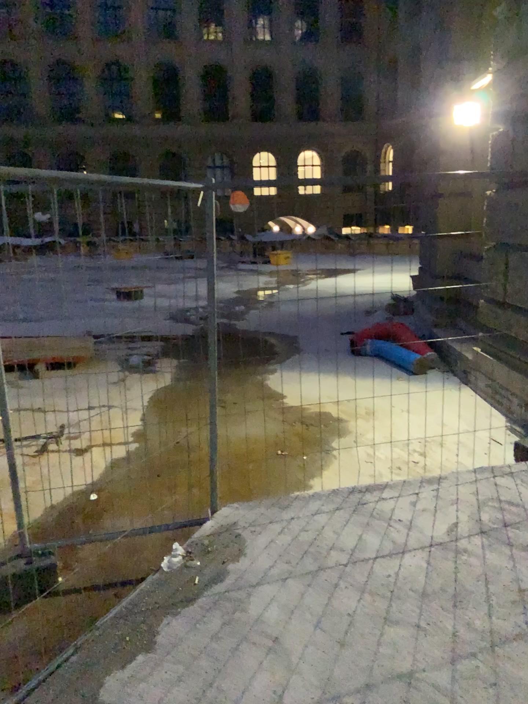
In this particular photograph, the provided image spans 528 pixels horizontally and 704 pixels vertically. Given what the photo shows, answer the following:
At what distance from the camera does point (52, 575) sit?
288 centimetres

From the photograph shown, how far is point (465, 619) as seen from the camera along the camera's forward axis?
220cm

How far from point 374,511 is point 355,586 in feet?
2.03

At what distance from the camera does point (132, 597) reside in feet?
8.08

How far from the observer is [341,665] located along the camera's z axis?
2047 millimetres

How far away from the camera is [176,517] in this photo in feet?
9.98

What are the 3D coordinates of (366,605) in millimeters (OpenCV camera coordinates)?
(408, 1033, 2318)

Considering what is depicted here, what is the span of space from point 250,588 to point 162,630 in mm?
400

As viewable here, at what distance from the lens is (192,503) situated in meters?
3.13

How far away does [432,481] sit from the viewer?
3.27m

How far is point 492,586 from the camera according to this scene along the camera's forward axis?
2367 mm

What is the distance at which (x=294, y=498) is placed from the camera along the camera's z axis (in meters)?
3.21

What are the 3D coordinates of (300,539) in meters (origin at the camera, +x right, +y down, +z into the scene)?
(0.18, 0.93, 2.80)

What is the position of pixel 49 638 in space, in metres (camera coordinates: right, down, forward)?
(-0.88, 1.21, 2.42)
